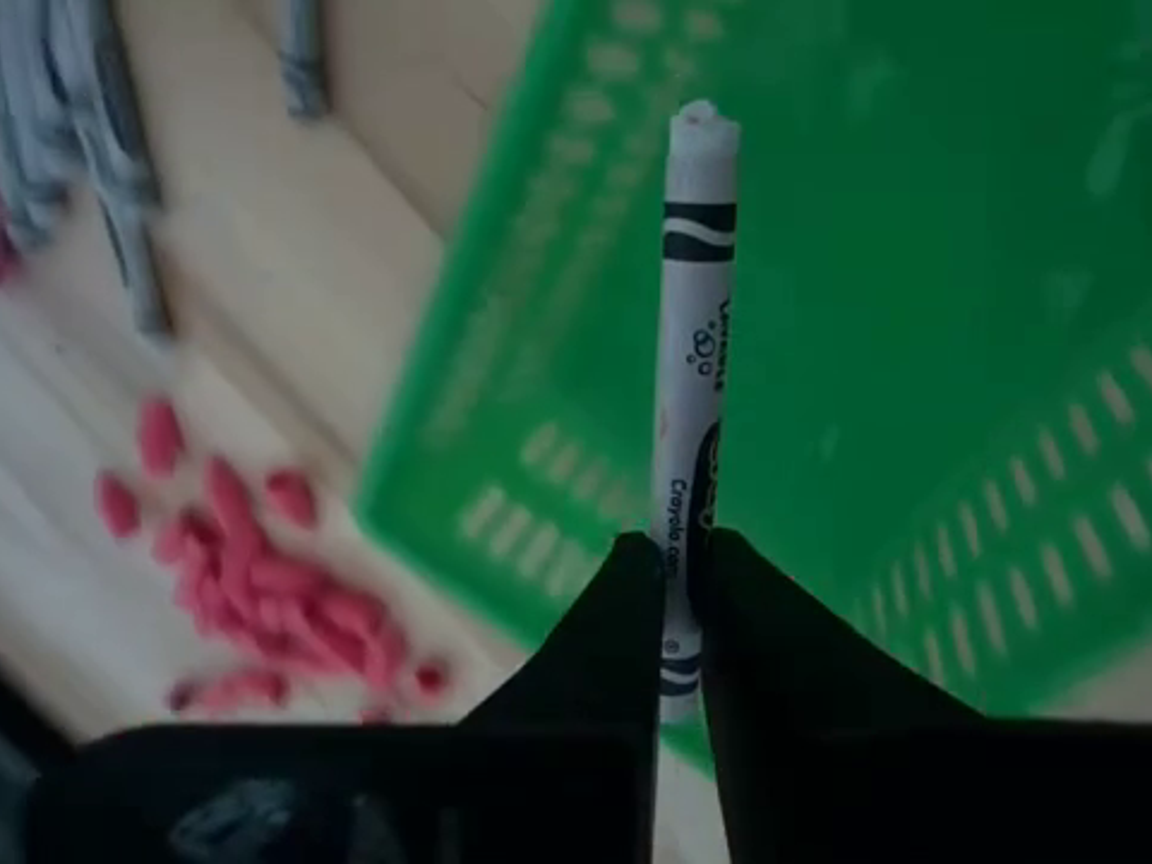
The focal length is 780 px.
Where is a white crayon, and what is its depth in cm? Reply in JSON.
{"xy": [690, 382], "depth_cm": 9.3}
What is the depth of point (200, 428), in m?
0.248
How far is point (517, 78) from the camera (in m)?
0.161
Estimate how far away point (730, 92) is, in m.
0.146
